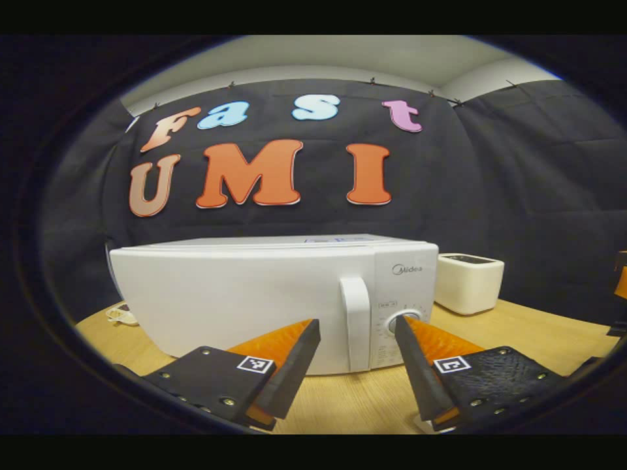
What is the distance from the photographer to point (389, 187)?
2.013ft

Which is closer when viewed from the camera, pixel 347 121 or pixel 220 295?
pixel 220 295

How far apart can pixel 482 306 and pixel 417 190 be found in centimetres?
44.5

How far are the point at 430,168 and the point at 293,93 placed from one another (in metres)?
0.692

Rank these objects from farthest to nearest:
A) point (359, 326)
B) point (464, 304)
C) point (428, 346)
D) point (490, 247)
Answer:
1. point (490, 247)
2. point (464, 304)
3. point (359, 326)
4. point (428, 346)

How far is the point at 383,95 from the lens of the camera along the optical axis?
646 mm

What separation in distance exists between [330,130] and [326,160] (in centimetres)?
14.7

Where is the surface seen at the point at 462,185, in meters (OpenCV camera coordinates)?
(0.495, -0.200, 0.559)

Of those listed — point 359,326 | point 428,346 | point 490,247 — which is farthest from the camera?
point 490,247

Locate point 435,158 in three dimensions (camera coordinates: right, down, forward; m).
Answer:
(0.409, -0.308, 0.583)

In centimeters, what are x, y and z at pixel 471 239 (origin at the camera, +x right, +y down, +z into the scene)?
(51.0, 1.6, 54.0)

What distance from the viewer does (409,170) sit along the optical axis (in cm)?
60.2

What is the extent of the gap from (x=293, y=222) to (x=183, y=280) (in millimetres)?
505

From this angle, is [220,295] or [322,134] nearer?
[220,295]

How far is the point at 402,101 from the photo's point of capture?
62.6 centimetres

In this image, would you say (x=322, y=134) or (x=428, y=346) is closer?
(x=428, y=346)

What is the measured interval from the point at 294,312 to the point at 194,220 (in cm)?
70.7

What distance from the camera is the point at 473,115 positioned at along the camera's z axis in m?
0.550

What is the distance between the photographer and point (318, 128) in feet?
2.234

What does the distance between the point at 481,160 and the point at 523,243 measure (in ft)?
1.298

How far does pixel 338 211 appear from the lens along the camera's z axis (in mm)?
644

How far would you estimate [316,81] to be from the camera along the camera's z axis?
2.363ft

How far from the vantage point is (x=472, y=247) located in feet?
1.762
